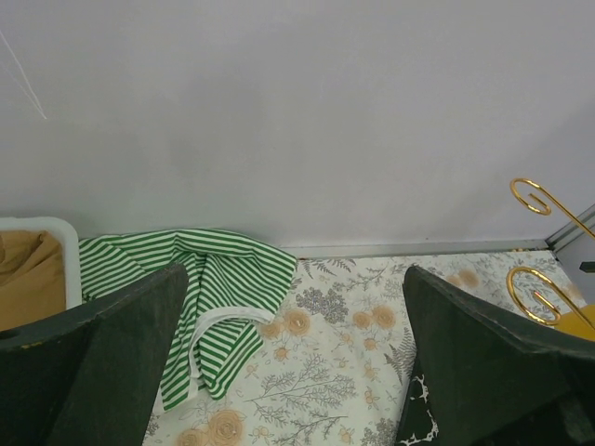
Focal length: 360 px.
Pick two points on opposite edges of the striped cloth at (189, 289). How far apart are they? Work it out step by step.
Real size ≈ 21.7 cm
Edges: (185, 230), (198, 389)
Size in pixels = sqrt((198 - 185)^2 + (389 - 230)^2) = 160 px
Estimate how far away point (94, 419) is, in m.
0.084
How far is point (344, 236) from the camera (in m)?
0.646
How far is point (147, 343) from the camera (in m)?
0.112
